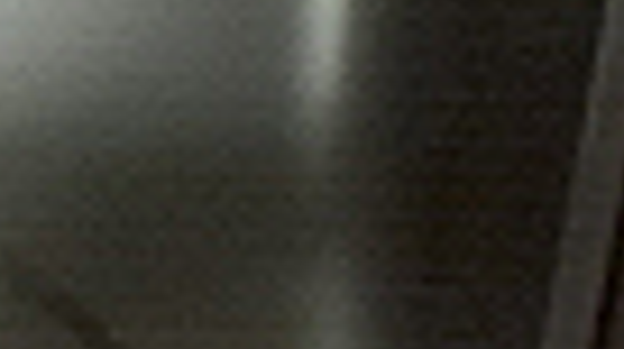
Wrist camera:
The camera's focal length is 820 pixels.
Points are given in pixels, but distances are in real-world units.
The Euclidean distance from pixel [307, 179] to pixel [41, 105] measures 5.5 cm.
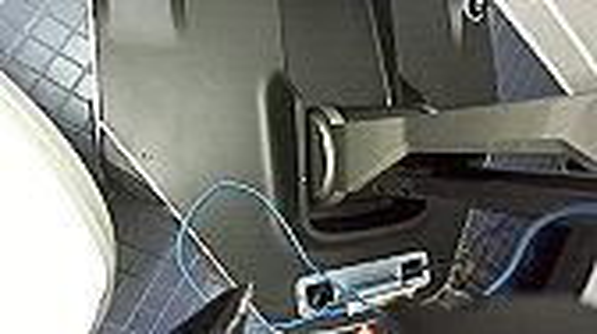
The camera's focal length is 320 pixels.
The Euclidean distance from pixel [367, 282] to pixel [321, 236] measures 11.9 cm.
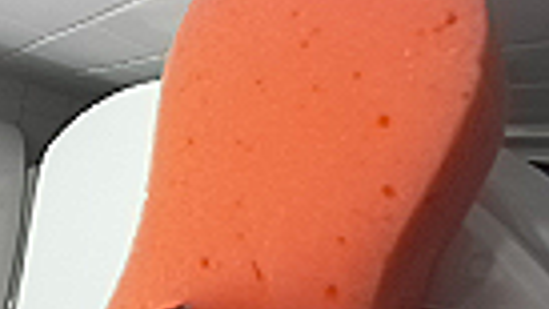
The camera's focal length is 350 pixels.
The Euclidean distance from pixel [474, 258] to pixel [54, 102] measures 67.1 cm.
